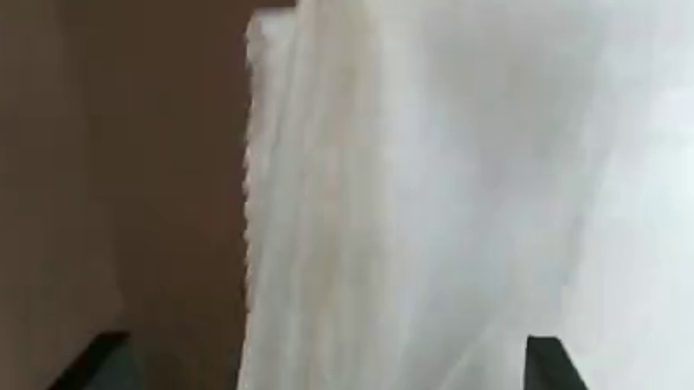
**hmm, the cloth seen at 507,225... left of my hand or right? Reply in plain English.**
For the cloth seen at 507,225, it's right.

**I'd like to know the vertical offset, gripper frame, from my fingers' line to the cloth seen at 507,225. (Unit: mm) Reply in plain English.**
About 12 millimetres up.

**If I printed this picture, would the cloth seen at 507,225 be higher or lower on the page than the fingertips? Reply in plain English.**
In the picture, the cloth seen at 507,225 appears higher than the fingertips.

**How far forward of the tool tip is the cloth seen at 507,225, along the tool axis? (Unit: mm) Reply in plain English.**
61 millimetres or so.

